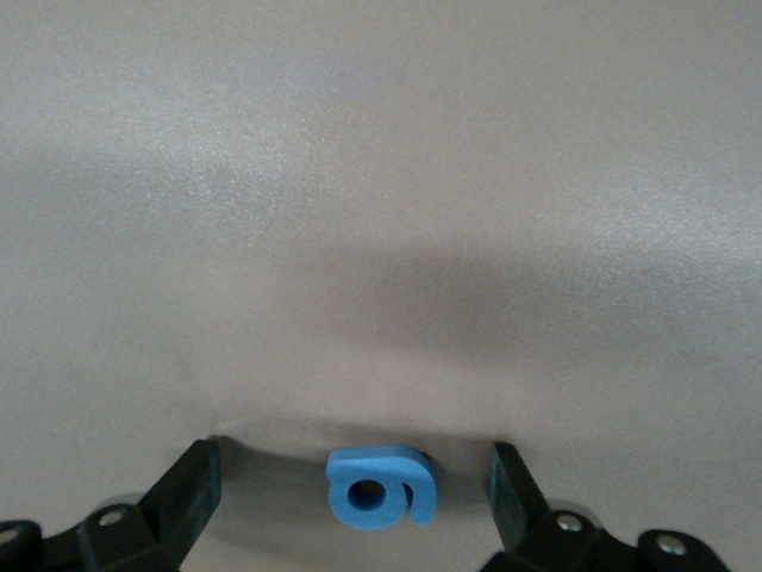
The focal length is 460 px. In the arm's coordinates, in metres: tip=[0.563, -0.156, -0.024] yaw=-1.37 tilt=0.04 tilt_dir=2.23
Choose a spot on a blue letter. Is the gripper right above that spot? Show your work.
Blue letter: pixel (381, 486)
Where the gripper would land: (355, 465)
Gap right in the picture ≈ 0.010 m
Gap up in the picture ≈ 0.002 m
Picture right, in the arm's axes = (cos(yaw), sin(yaw)) = (cos(-1.37), sin(-1.37)) = (0.199, -0.980)
Picture up, in the arm's axes = (-sin(yaw), cos(yaw)) = (0.980, 0.199)
Move = gap right × picture right + gap up × picture up = 0.010 × (0.199, -0.980) + 0.002 × (0.980, 0.199) = (0.004, -0.009) m
Target = tip + move = (0.563, -0.156) + (0.004, -0.009) = (0.567, -0.165) m
Distance to move = √(0.004² + (-0.009)²) = 0.010 m
Lined up (within 0.02 m)? 0.010 < 0.02, so yes
